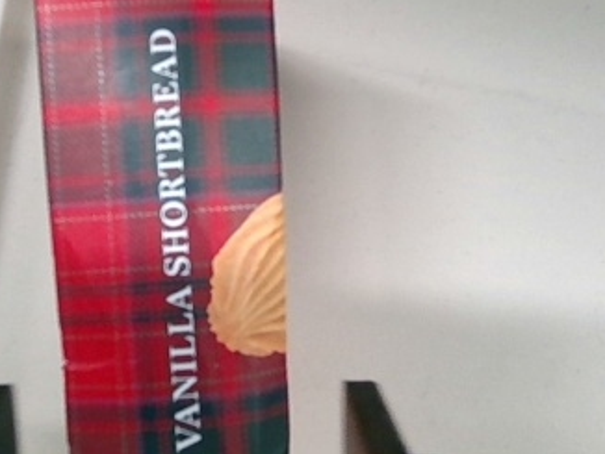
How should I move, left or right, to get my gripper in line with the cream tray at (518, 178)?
right
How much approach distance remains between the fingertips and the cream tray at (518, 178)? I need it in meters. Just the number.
0.073
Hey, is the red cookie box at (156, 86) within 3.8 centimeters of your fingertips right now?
Nope.
